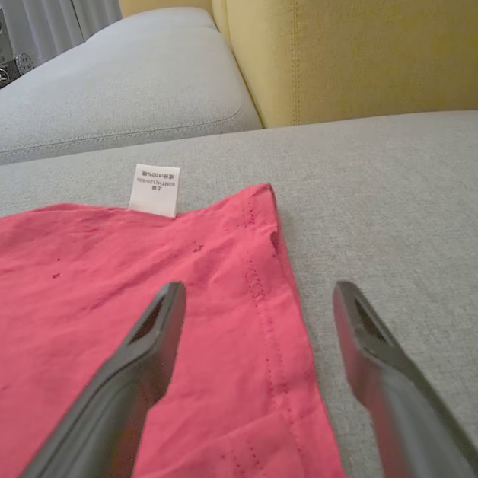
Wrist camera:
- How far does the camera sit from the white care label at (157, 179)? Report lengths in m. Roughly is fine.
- 0.22 meters
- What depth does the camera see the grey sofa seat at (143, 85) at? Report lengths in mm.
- 627 millimeters
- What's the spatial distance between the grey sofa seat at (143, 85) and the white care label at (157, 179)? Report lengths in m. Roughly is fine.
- 0.49 meters
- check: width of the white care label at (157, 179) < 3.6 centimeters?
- yes
